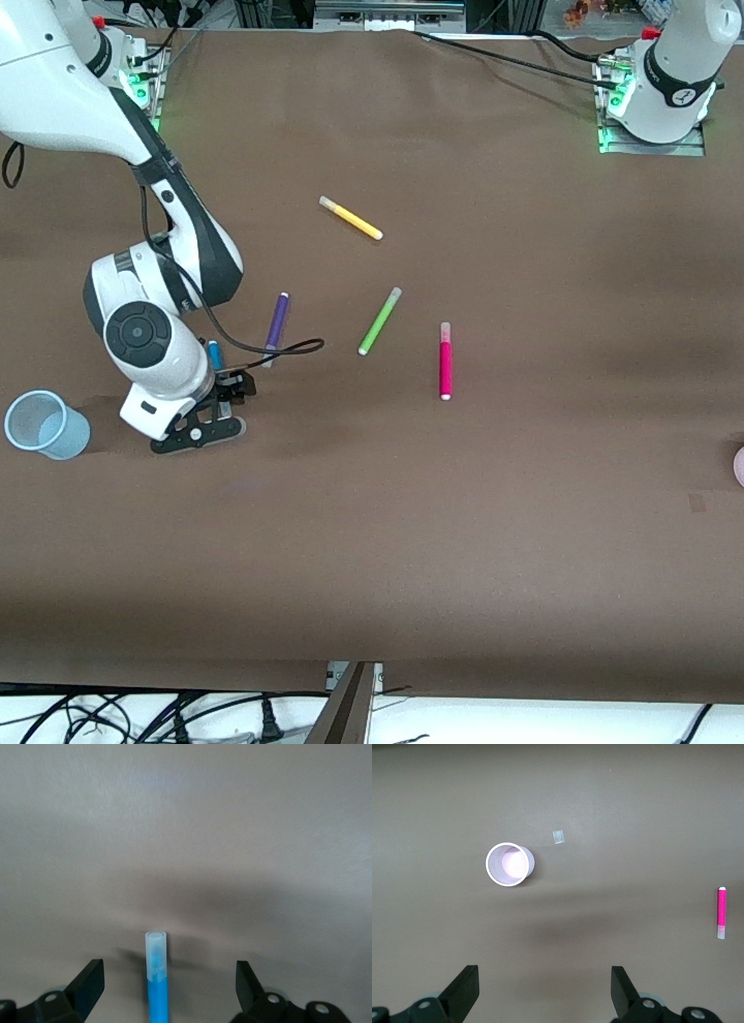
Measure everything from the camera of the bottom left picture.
Operator: What is the two-direction offset between the gripper axis and the blue marker near x=157, y=977? Use a full sentence.
Robot: In the plane at right angles to the fingers, the tool must move to align with the blue marker near x=157, y=977 by 0.5 inches left and 0.4 inches down.
